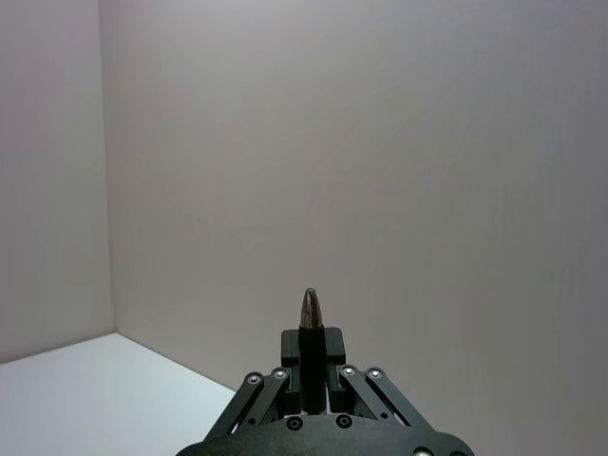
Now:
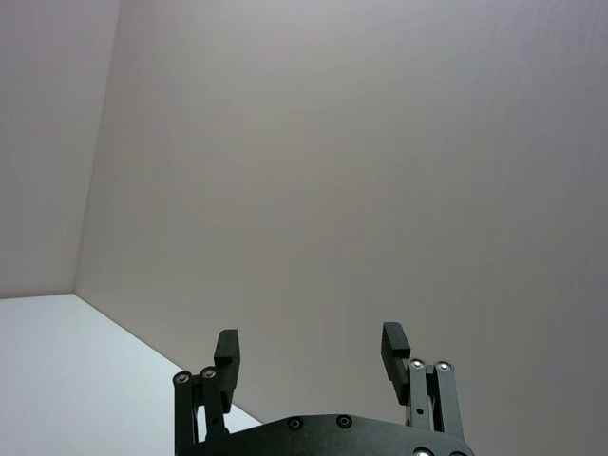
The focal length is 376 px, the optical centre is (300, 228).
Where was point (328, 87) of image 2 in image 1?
[306, 78]
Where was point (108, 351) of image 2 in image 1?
[154, 381]
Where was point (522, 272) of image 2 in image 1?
[542, 223]
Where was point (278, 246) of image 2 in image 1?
[292, 248]
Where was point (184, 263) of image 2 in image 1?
[208, 283]
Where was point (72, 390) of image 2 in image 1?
[125, 425]
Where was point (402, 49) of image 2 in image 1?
[370, 21]
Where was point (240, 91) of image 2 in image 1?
[224, 103]
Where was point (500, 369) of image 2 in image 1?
[540, 330]
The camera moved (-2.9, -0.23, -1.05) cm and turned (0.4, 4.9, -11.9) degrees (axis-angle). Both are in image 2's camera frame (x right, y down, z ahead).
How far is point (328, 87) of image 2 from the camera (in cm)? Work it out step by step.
Same point in image 1: (306, 78)
Lens distortion: small
Corrected for the turn = (306, 78) rotated by (-0.4, -4.9, 11.9) degrees = (305, 82)
Parallax in x = 305 - 328 = -23 px
Pixels from centre = 305 - 300 = 5 px
Depth = (focal length × move right - pixels from centre × move ahead) / parallax = (376 × (-2.9) - 5 × (-1.05)) / (-23) = (-1090.4 - (-5.25)) / (-23) = -1085.15 / (-23) = 47.2 cm
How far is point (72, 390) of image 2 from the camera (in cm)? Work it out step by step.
Same point in image 1: (125, 425)
Lens distortion: small
Corrected for the turn = (125, 425) rotated by (-0.4, -4.9, 11.9) degrees = (44, 392)
Parallax in x = 44 - 72 = -28 px
Pixels from centre = 44 - 300 = -256 px
Depth = (focal length × move right - pixels from centre × move ahead) / parallax = (376 × (-2.9) - (-256) × (-1.05)) / (-28) = (-1090.4 - 268.8) / (-28) = -1359.2 / (-28) = 48.5 cm
